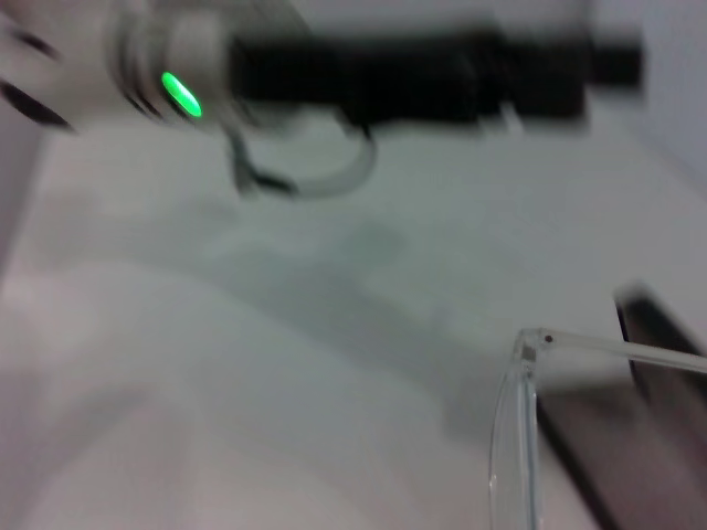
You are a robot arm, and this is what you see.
Measured in 3D, the distance from pixel (569, 288) to pixel (55, 135) is 48 cm.
As far as I can tell, pixel (73, 161) is 60 cm from the camera.
Pixel (55, 135) sits 63 cm from the camera.
The range offset of pixel (438, 190) beyond pixel (569, 288) is 9 cm.
